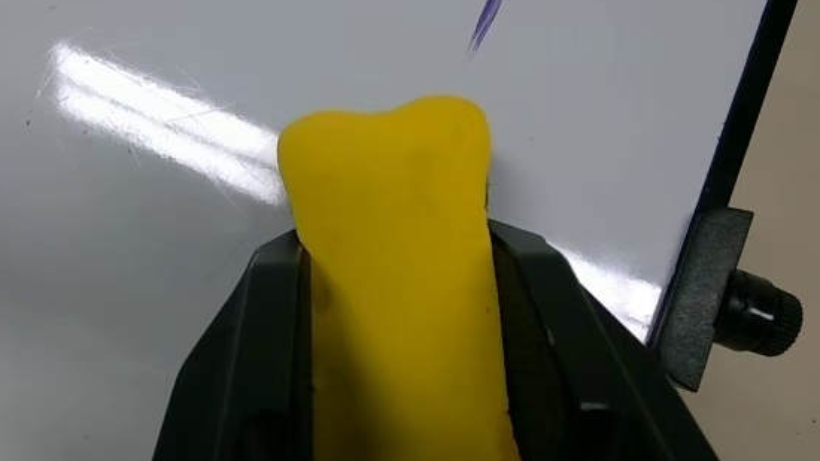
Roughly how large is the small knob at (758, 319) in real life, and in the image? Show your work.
Physical size ≈ 1.1 cm
Edges: (749, 349), (771, 284)
Size in the image = √((771 − 749)² + (349 − 284)²) = 69 px
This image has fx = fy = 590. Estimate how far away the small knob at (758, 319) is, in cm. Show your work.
Distance from the camera = focal length × physical size / size in the image = 590 × 1.1 / 69 = 9.4 cm
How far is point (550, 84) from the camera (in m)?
0.118
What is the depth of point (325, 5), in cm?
12.6
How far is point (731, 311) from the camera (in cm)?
9.7
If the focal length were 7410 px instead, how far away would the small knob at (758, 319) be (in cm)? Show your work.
Distance from the camera = focal length × physical size / size in the image = 7410 × 1.1 / 69 = 118.1 cm
